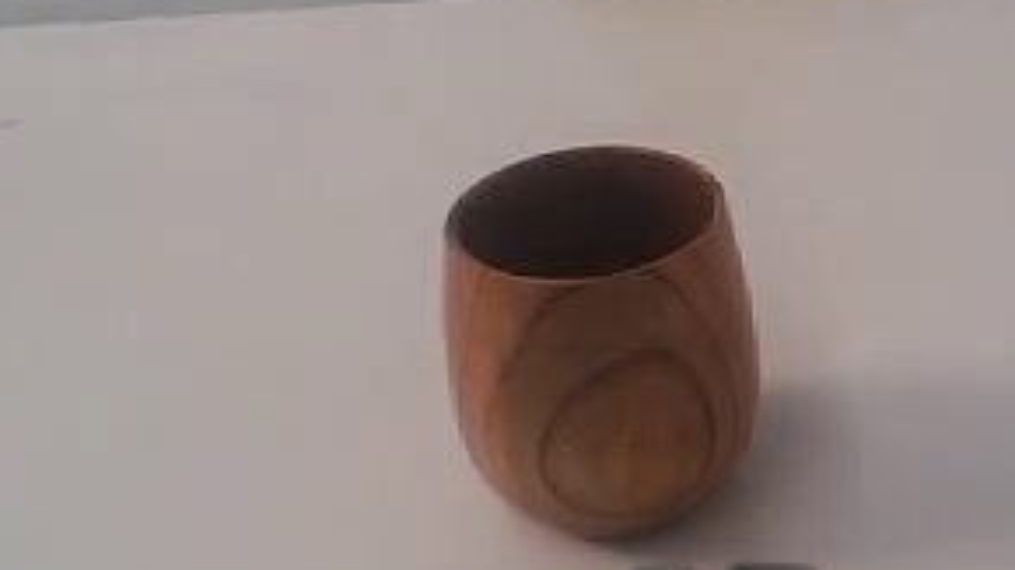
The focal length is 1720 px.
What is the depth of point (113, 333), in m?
0.50
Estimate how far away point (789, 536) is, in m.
0.41
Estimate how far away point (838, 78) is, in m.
0.63
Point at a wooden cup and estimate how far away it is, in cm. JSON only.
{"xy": [600, 298], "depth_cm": 37.0}
